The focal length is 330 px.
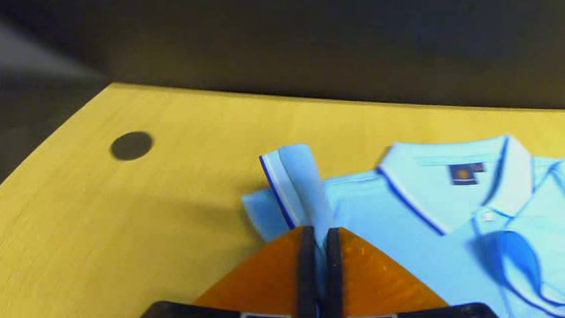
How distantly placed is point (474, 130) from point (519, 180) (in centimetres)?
9.5

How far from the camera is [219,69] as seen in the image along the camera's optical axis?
0.365 metres

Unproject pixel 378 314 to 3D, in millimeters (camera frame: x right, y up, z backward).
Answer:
(24, -52, -79)

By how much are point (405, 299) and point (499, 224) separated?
215mm

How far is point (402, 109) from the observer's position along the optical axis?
36.8cm

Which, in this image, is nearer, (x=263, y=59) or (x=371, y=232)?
(x=371, y=232)

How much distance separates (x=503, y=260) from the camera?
0.195 m

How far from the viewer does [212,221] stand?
10.72 inches

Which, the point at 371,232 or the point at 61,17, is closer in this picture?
the point at 371,232

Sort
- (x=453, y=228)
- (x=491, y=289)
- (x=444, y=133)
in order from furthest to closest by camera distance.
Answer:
(x=444, y=133) > (x=453, y=228) > (x=491, y=289)

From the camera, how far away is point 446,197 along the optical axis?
27.6cm

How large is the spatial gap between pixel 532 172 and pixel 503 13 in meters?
0.191

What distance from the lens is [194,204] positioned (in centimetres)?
28.6

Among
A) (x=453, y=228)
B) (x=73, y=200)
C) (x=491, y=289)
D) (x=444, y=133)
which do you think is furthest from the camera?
(x=444, y=133)

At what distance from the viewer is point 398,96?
14.17 inches

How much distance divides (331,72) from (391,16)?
0.337 ft

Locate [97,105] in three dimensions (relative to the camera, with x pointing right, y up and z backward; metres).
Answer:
(-0.274, 0.070, -0.414)

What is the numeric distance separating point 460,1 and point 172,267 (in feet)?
1.166

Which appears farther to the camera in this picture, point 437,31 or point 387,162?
point 387,162

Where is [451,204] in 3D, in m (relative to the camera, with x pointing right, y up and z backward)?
(0.151, -0.055, -0.268)

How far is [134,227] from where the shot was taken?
0.862 feet

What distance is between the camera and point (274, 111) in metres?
0.380

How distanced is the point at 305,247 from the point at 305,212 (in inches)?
1.27
